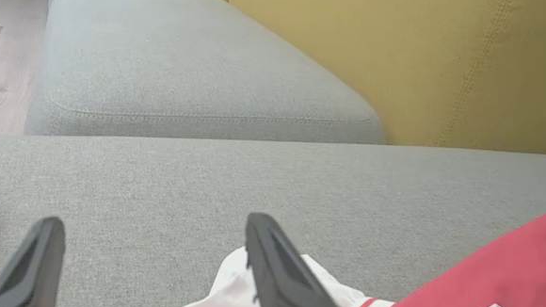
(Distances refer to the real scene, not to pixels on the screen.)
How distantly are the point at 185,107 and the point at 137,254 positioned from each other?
1.286 feet

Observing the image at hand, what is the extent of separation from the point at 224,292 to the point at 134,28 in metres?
0.789

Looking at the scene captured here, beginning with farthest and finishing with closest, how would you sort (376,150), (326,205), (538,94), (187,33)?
1. (187,33)
2. (538,94)
3. (376,150)
4. (326,205)

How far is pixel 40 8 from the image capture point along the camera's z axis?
2553 millimetres

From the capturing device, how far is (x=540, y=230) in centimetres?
35.1

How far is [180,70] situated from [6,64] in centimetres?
127.5

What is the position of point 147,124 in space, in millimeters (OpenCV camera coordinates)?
(-173, -42, 632)

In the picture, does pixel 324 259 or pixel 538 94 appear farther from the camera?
pixel 538 94

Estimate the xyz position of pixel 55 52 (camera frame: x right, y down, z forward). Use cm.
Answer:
(-38.7, -18.8, 78.1)

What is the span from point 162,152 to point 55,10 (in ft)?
2.837

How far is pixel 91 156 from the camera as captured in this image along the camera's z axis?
0.412 meters

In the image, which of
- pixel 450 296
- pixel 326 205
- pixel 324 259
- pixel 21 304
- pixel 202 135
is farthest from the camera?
pixel 202 135

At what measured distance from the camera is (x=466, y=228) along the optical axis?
0.420m

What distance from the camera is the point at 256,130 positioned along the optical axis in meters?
0.700

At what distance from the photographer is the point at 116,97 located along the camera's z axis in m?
0.637

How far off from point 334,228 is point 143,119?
14.05 inches

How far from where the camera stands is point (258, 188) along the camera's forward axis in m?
0.409

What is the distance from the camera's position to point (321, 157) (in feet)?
1.668

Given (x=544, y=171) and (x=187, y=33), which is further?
(x=187, y=33)

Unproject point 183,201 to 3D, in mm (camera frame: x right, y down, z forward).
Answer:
(-71, 39, 364)

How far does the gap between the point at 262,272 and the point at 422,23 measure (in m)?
0.798

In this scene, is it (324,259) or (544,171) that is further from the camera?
(544,171)

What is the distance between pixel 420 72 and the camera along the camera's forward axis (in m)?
0.819
